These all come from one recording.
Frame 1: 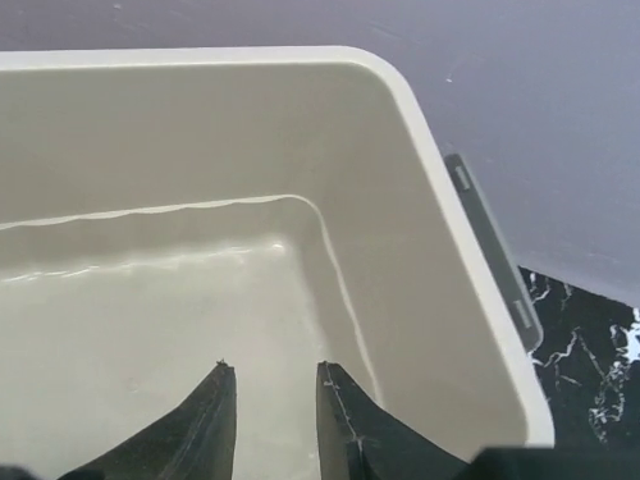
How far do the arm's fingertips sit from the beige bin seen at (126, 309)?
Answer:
207 mm.
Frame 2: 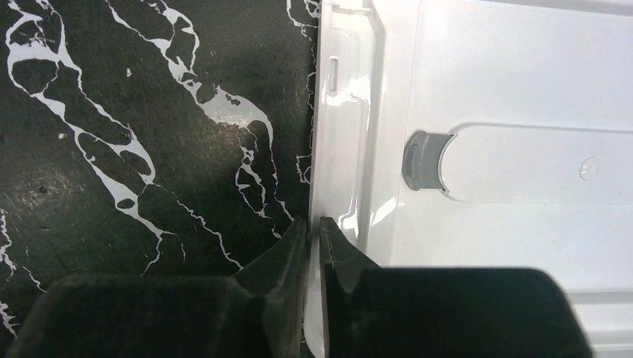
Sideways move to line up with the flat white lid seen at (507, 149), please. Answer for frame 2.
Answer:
Right: 103 mm.
